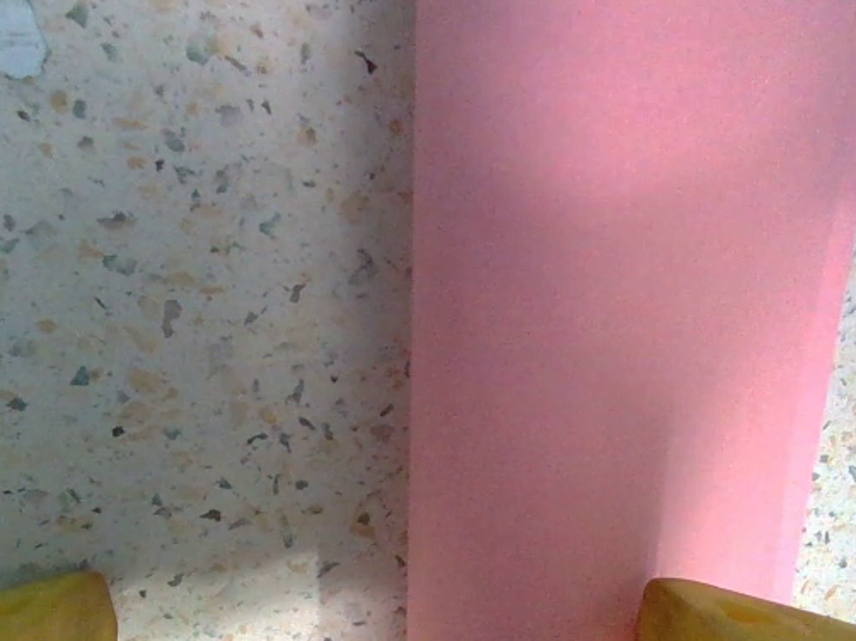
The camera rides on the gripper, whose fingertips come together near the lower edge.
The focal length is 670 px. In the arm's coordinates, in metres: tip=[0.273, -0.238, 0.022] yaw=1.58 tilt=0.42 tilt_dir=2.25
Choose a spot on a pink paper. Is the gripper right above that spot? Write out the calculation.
Pink paper: at (607, 375)
Going straight down, the gripper lands at: (346, 571)
Gap right in the picture ~ 0.027 m
Gap up in the picture ~ 0.035 m
Picture right, in the arm's axes = (cos(yaw), sin(yaw)) = (cos(1.58), sin(1.58)) = (-0.009, 1.000)
Picture up, in the arm's axes = (-sin(yaw), cos(yaw)) = (-1.000, -0.009)
Move = gap right * picture right + gap up * picture up = 0.027 * (-0.009, 1.000) + 0.035 * (-1.000, -0.009) = (-0.035, 0.027) m
Goal = tip + move = (0.273, -0.238) + (-0.035, 0.027) = (0.238, -0.211) m
Distance to move = sqrt((-0.035)**2 + 0.027**2) = 0.044 m
Lined up (within 0.02 m)? 0.044 >= 0.02, so no
